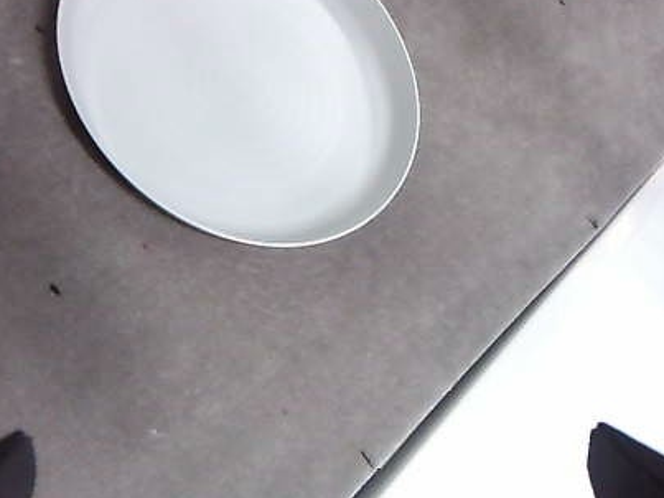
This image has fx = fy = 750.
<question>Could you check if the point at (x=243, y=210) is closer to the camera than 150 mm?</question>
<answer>no</answer>
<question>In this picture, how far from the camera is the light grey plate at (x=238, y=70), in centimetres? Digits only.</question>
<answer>38.0</answer>
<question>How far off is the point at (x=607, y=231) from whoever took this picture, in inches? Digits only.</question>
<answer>18.5</answer>
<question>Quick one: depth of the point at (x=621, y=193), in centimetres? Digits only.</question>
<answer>48.6</answer>
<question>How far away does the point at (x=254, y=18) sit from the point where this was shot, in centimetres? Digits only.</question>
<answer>39.4</answer>
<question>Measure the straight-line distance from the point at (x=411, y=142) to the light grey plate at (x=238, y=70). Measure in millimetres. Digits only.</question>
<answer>98</answer>
